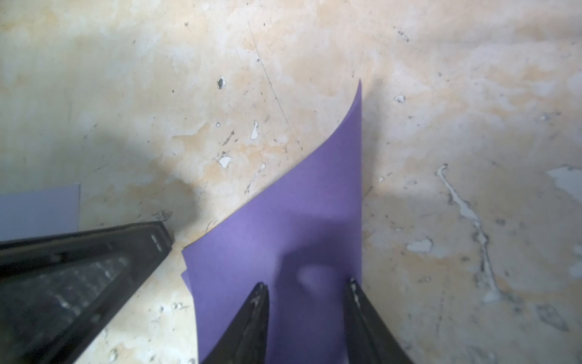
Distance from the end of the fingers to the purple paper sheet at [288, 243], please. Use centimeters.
2.2 centimeters
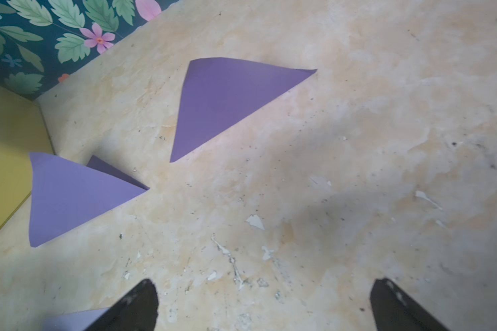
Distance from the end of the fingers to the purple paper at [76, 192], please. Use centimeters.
29.6 centimeters
